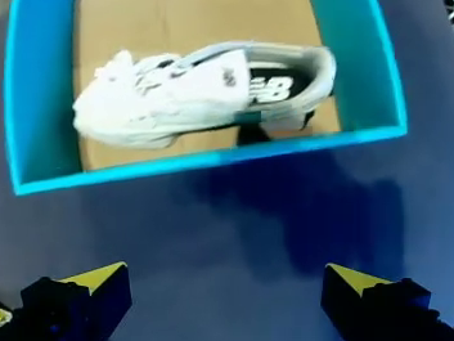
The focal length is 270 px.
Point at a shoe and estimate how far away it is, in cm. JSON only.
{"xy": [145, 103], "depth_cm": 24.5}
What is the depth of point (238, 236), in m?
0.351
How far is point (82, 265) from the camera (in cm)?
35.1
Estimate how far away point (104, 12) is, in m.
0.319
